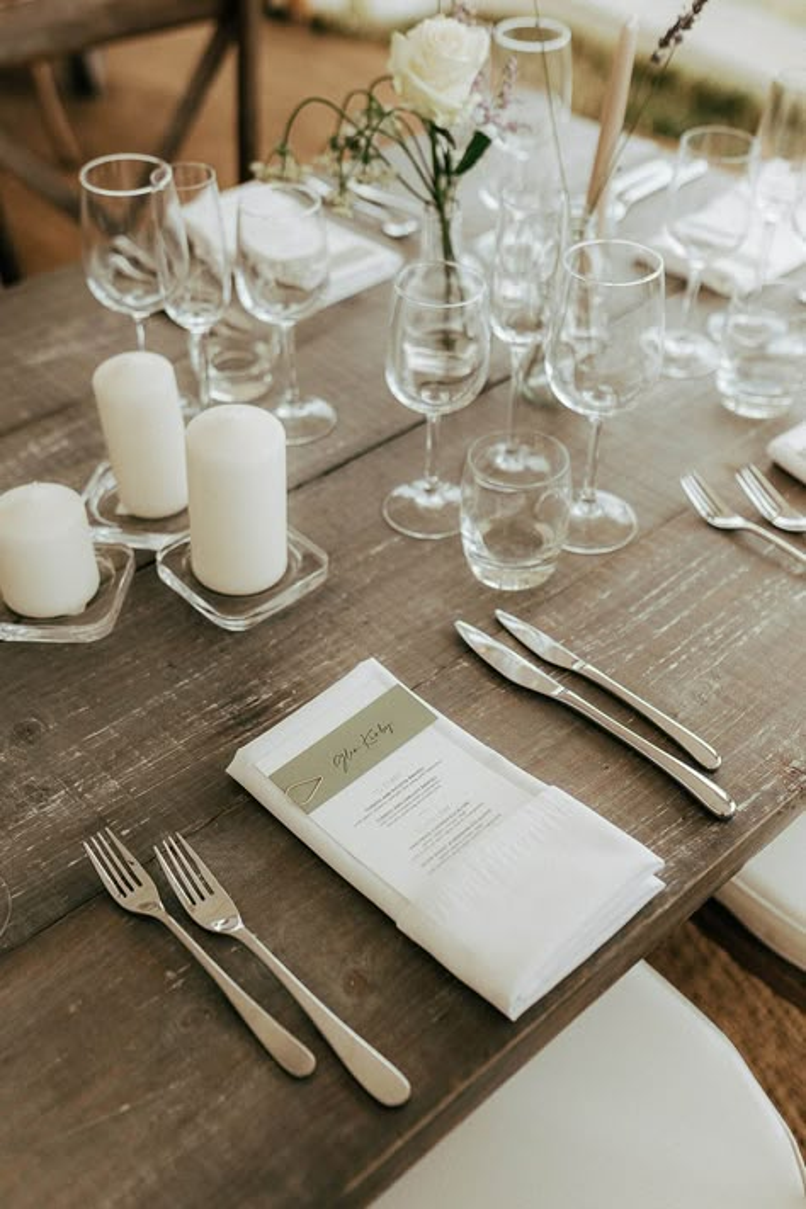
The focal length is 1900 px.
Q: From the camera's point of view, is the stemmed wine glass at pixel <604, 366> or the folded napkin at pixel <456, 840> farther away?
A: the stemmed wine glass
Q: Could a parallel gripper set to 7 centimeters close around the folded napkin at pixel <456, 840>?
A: no
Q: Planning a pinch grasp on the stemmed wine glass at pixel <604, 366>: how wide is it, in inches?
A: 3.0 inches
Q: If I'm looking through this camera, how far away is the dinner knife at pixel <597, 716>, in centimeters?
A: 117.7 centimeters
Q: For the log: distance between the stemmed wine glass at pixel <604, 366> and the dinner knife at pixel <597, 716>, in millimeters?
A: 262 millimeters
